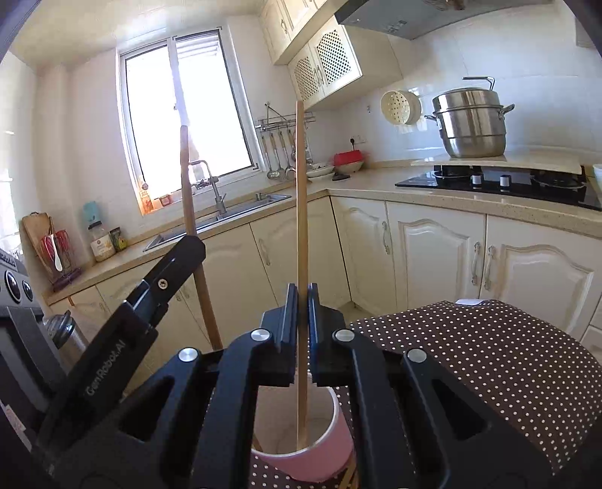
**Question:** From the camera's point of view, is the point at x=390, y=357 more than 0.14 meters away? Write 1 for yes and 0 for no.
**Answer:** 0

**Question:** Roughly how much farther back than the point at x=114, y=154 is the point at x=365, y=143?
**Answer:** around 0.48 meters

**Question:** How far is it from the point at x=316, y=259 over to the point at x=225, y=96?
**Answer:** around 1.36 meters

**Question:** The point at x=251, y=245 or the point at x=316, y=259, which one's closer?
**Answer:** the point at x=251, y=245

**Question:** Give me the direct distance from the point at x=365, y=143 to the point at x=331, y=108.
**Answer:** around 0.39 meters

